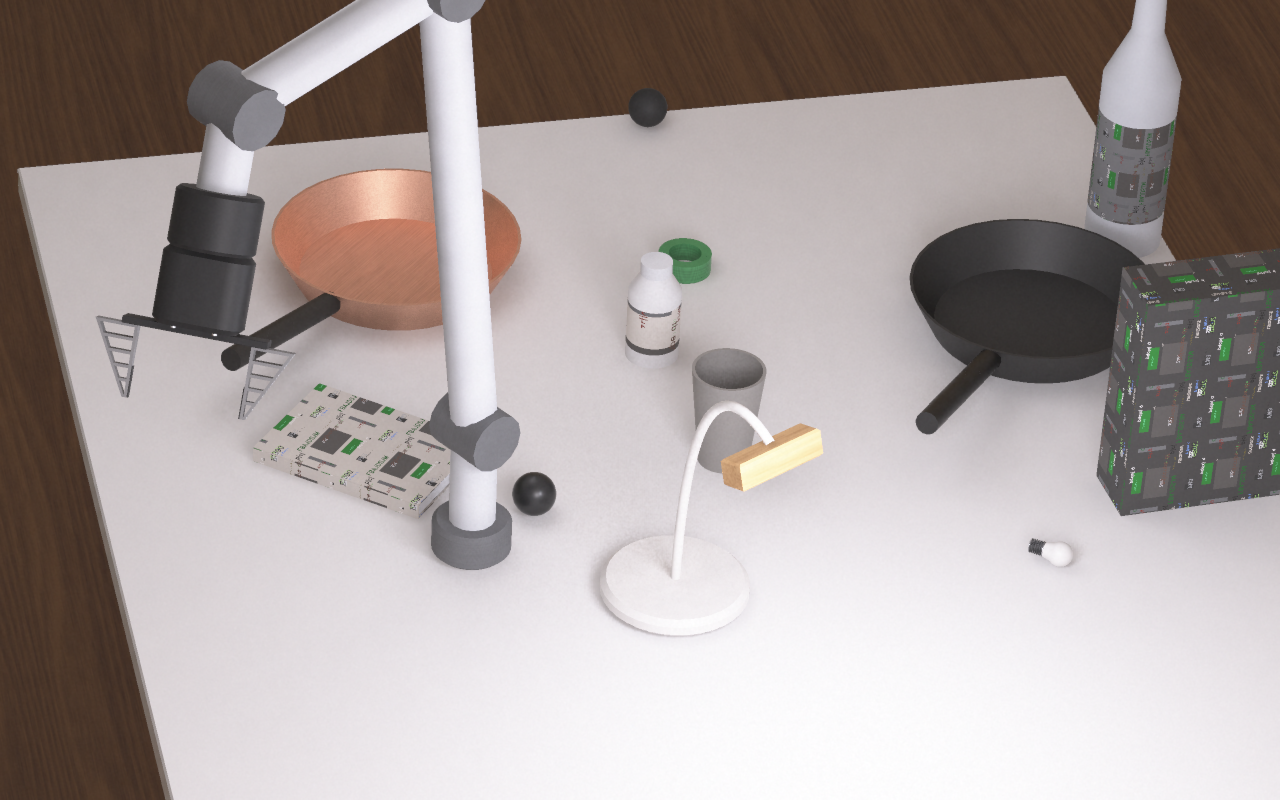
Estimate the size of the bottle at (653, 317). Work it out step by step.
Real span ~ 11.3 cm
Endpoints: (651, 368), (657, 252)
Span in the image = sqrt((657 - 651)**2 + (368 - 252)**2) = 116 px
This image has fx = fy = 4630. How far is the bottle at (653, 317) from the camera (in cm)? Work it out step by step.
Distance from the camera = focal length * real span / span in the image = 4630 * 11.3 / 116 = 451.0 cm
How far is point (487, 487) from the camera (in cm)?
406.1
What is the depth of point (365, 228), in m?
4.528
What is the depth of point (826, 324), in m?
4.435
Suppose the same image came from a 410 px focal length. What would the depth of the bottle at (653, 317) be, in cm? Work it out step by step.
Distance from the camera = focal length * real span / span in the image = 410 * 11.3 / 116 = 39.9 cm
